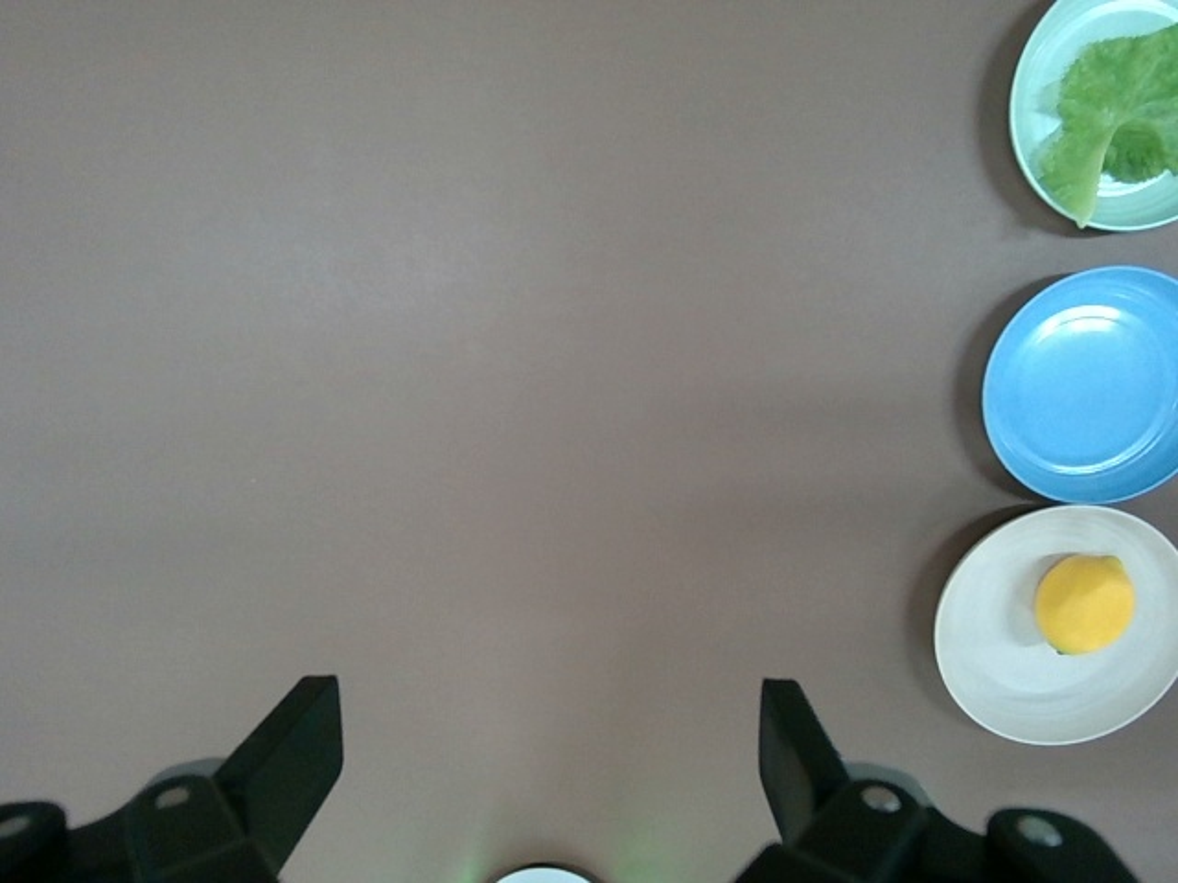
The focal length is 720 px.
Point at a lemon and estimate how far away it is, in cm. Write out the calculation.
Location: (1083, 606)
Edge pixels: (1085, 556), (1085, 653)
Size in the image = 653 - 556 = 97 px
Physical size ≈ 8.4 cm
Distance from the camera = focal length · physical size / size in the image = 720 · 8.4 / 97 = 62.4 cm
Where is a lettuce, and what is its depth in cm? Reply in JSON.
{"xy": [1110, 100], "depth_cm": 55.4}
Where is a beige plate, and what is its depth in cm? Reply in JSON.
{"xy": [980, 642], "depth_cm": 65.3}
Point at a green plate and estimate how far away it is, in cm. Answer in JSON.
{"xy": [1026, 113], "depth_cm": 55.9}
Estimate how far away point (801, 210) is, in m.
0.590
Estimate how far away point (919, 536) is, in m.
0.643
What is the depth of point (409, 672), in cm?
67.5
